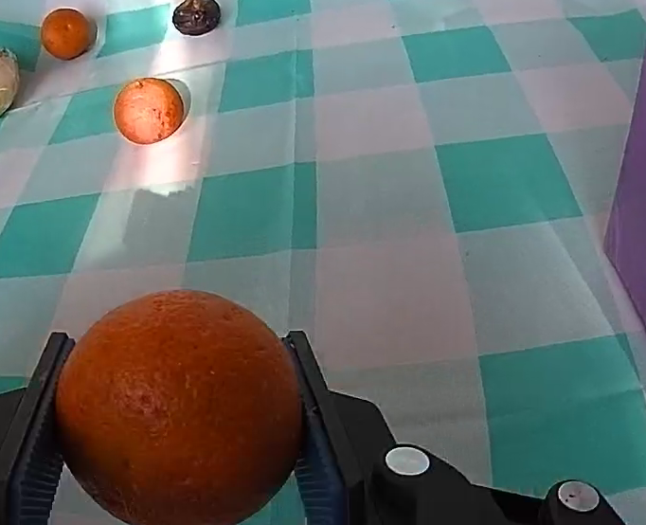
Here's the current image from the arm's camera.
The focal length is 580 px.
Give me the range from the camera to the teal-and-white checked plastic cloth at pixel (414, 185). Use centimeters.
25.1

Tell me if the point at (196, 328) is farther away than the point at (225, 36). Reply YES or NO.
NO

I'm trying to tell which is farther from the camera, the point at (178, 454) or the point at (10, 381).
point at (10, 381)

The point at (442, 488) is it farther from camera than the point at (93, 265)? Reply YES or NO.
NO

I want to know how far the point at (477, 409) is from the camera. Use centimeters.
18.0

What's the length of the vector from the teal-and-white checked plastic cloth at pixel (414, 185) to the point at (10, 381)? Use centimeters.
18.9

